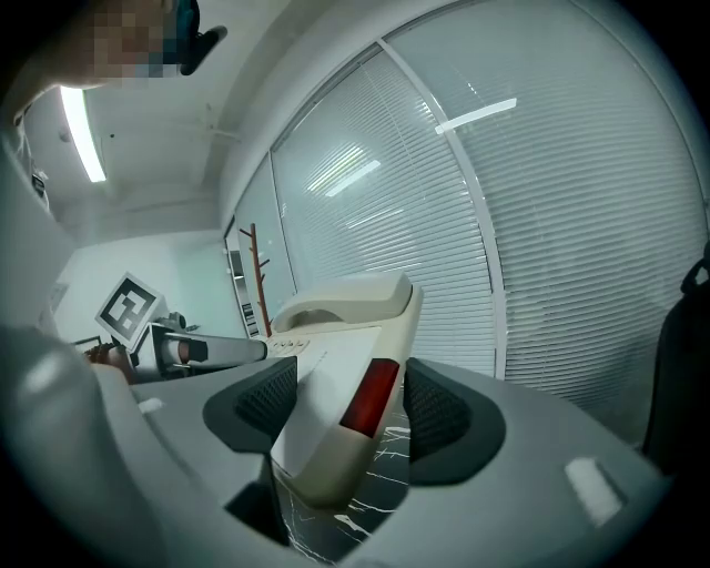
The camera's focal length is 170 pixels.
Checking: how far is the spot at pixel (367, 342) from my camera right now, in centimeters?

about 10 centimeters

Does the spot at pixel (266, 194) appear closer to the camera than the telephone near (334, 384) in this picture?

no

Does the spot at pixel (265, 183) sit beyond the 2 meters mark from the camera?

no

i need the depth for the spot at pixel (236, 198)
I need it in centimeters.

about 167 centimeters

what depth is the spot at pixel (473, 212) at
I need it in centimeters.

about 43 centimeters

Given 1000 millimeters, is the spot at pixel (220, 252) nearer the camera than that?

no

